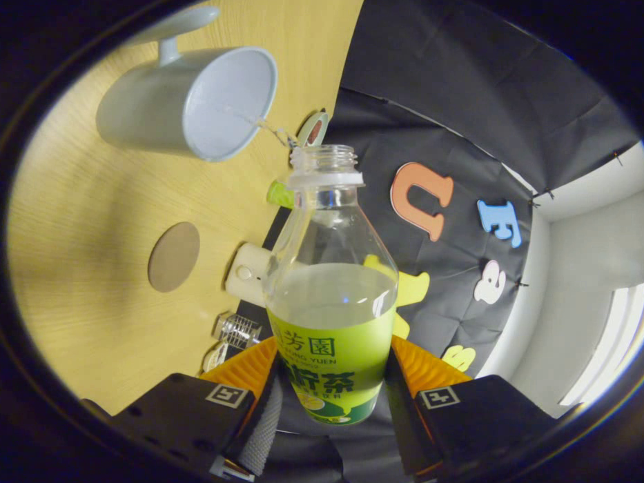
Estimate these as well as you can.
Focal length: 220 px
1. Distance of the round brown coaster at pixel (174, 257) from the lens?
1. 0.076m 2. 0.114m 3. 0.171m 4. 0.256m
4
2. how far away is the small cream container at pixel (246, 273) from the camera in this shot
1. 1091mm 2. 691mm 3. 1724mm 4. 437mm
4
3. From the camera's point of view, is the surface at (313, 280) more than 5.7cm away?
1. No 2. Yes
2
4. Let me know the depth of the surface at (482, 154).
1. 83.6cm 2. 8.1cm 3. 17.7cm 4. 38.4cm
1
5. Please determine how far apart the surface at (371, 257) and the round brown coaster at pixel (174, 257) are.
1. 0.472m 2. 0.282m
2
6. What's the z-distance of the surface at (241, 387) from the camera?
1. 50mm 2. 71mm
2
